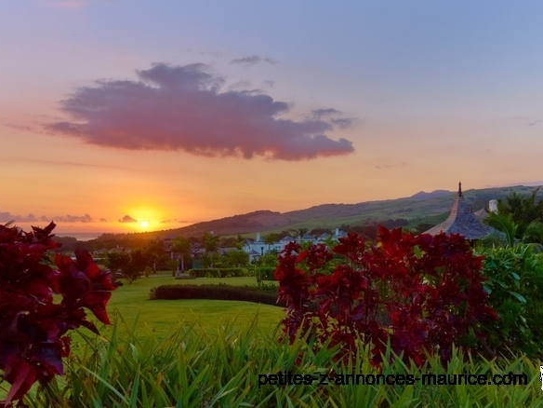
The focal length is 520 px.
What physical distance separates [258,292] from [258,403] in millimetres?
11057

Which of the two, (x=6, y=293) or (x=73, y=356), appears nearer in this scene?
(x=6, y=293)

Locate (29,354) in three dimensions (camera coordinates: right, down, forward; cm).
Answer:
(-71, 44, 152)

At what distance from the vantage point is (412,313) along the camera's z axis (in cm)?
310

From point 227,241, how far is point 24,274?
119 feet

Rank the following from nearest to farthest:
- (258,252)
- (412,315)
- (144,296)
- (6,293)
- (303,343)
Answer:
(6,293), (303,343), (412,315), (144,296), (258,252)

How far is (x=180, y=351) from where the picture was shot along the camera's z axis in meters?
1.93

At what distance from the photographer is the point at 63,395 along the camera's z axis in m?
1.97

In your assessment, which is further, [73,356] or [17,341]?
[73,356]

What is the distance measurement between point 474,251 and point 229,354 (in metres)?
2.56

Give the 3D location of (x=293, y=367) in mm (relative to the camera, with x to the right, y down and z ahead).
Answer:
(94, 706, 2262)

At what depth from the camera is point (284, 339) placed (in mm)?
2772

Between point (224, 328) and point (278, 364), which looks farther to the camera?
point (224, 328)

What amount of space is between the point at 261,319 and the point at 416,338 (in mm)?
6952

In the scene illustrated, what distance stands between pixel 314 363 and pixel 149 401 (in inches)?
32.0

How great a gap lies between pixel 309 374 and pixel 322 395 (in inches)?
6.2

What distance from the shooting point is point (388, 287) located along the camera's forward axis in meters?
3.92

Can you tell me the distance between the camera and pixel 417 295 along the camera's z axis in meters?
3.24

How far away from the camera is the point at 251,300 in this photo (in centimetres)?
1303

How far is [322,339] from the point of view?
325 cm

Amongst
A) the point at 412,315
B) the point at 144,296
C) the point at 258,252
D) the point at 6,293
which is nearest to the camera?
the point at 6,293

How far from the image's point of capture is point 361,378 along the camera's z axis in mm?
2055

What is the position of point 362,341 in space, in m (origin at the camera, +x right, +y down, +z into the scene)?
(0.53, 0.80, 3.08)
